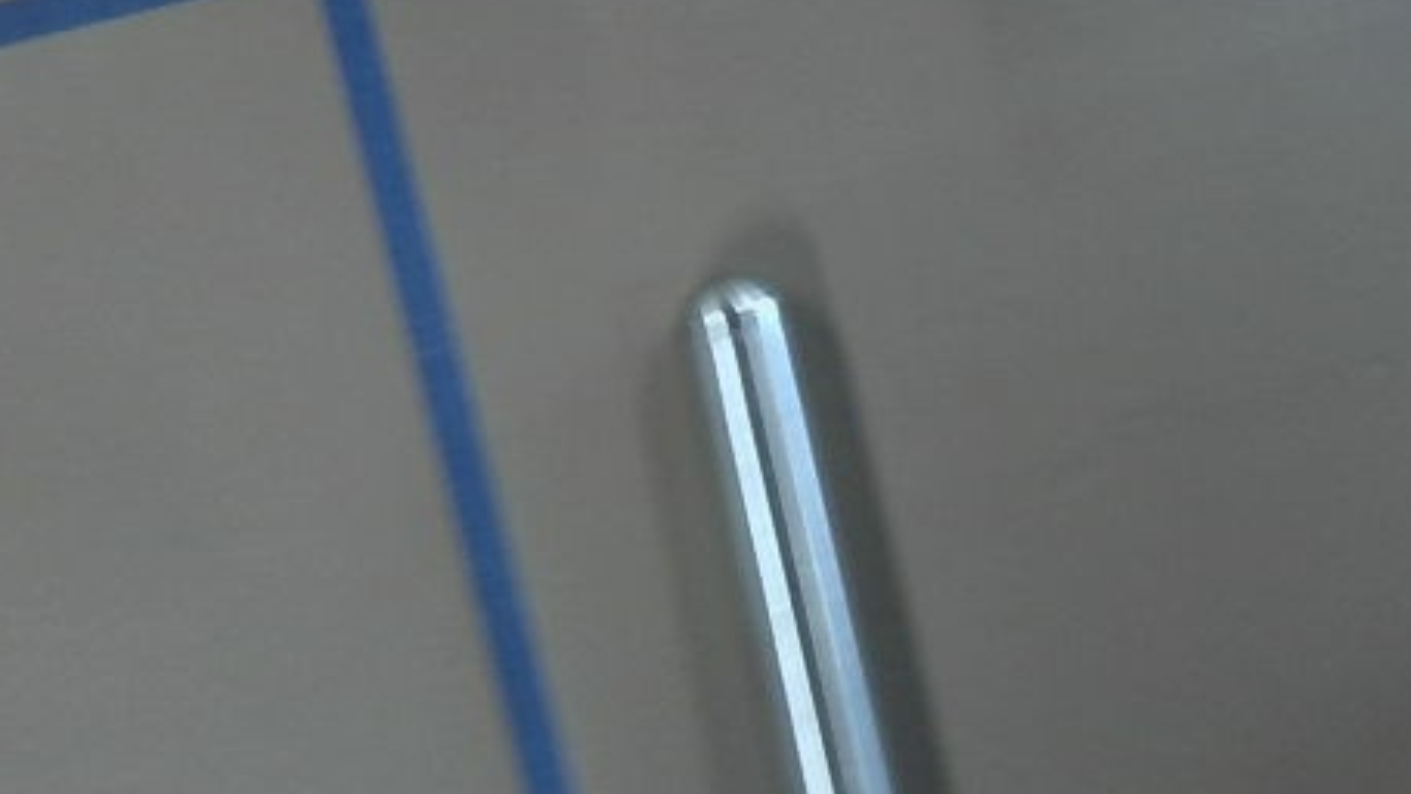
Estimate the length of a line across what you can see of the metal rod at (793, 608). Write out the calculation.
Real span ≈ 1.9 cm
Endpoints: (761, 616), (849, 596)
Span in pixels = √((849 − 761)² + (616 − 596)²) = 90 px
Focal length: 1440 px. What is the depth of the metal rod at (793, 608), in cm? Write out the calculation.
Distance from the camera = focal length × real span / span in pixels = 1440 × 1.9 / 90 = 30.4 cm
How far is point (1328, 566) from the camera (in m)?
0.34
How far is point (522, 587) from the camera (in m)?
0.31
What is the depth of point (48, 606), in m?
0.30
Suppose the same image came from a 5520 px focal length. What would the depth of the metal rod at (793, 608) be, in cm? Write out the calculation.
Distance from the camera = focal length × real span / span in pixels = 5520 × 1.9 / 90 = 116.5 cm
